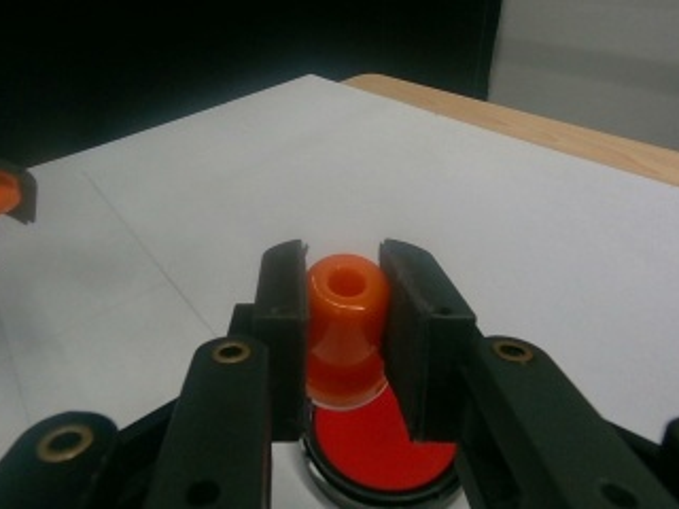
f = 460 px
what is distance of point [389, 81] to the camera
Maybe 583 millimetres.
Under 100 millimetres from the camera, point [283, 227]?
No
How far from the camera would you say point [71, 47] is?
Around 474 millimetres.
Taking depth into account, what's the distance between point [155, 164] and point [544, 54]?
My estimate is 1495 millimetres.
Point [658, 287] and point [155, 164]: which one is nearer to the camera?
Point [658, 287], I think.
